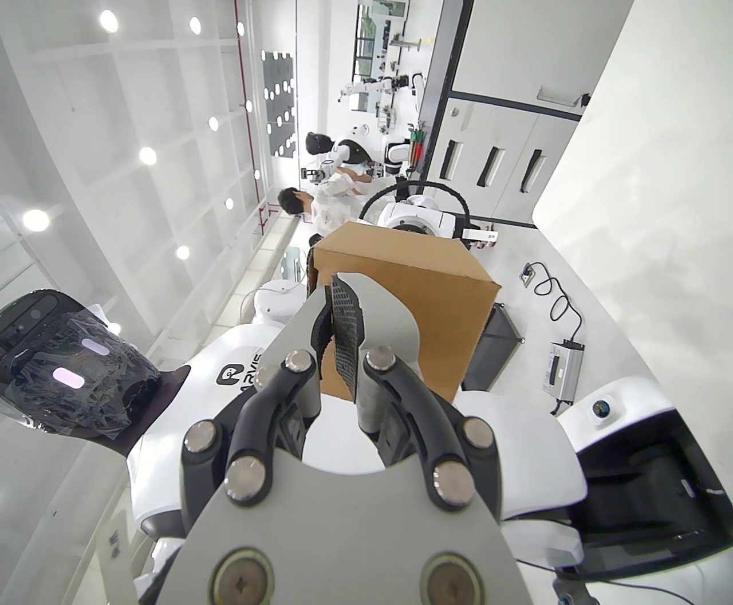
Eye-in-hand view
Comparing how far point column 531, row 144 and the carton seen at column 412, row 286 are from the camera, the nearer is the carton seen at column 412, row 286.
Judging by eye, point column 207, row 484 is 6.1 cm from the camera.
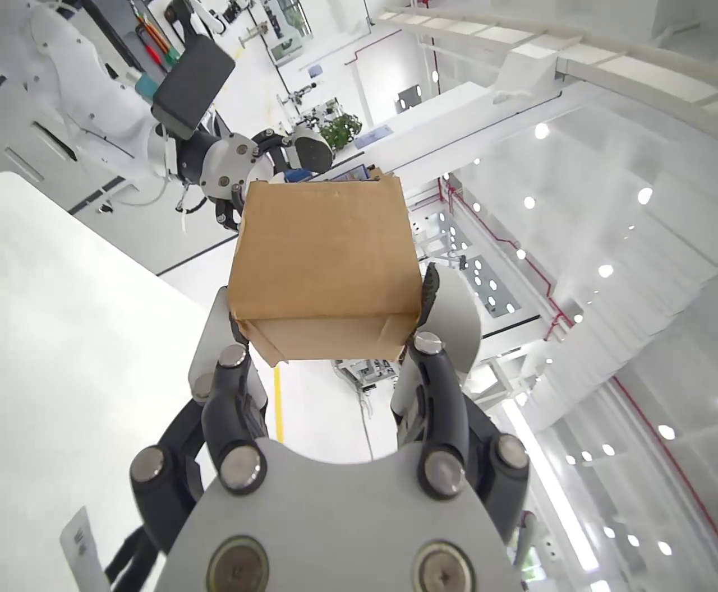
Comparing how far point column 318, row 391 and point column 57, row 270 are from the camera, the nearer is point column 57, row 270.
Judging by eye, point column 327, row 440 is 284.7 cm from the camera.
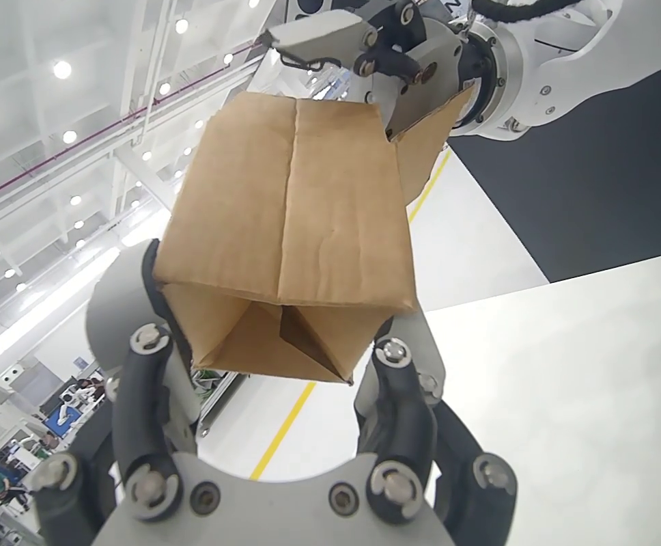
Comparing how far point column 97, row 449 and point column 539, row 510 are from the camera, the nearer is point column 97, row 449.
Judging by eye, point column 302, row 128 is 14.7 cm from the camera.
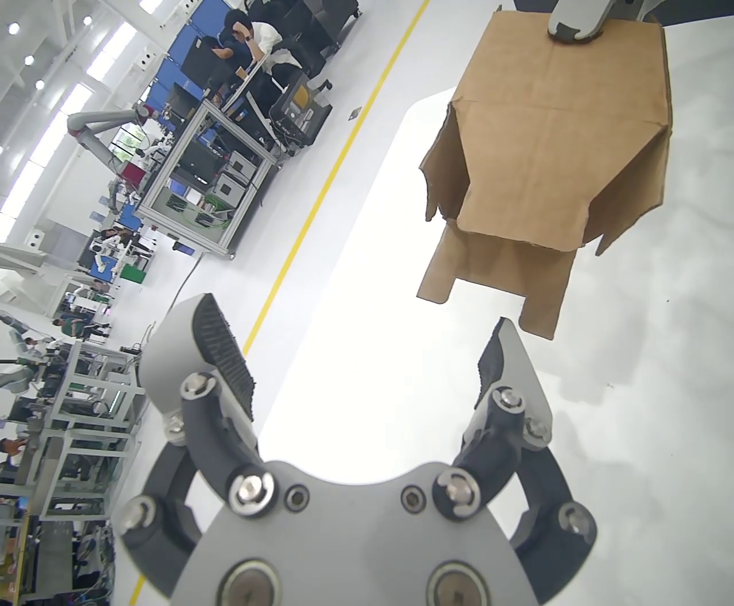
Comparing how far point column 285, row 27 and the carton seen at column 550, row 143 are from the camera, the nearer is the carton seen at column 550, row 143.
Judging by eye, point column 247, row 228 is 288.7 cm from the camera.
